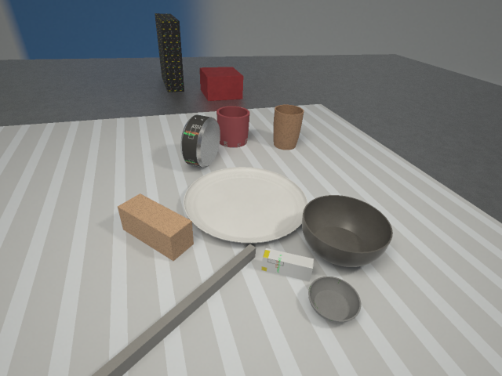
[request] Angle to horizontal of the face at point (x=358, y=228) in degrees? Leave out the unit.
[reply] 48
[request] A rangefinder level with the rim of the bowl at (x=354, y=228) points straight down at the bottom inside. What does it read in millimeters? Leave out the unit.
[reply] 39
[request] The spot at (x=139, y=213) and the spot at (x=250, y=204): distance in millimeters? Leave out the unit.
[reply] 156
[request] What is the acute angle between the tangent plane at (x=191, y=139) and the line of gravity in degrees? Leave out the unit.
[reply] 30
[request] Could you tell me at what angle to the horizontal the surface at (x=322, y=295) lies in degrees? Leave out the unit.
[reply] 1
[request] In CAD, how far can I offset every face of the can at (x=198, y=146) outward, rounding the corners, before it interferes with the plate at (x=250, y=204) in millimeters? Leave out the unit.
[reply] 21
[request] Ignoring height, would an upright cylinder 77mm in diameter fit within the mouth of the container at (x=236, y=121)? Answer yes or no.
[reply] no
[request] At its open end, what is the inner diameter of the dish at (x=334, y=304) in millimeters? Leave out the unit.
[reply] 49
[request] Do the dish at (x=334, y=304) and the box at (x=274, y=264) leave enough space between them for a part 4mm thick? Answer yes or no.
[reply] yes
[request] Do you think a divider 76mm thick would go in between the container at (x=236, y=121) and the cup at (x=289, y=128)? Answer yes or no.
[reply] no
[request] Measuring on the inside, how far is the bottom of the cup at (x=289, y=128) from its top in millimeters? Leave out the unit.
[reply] 67
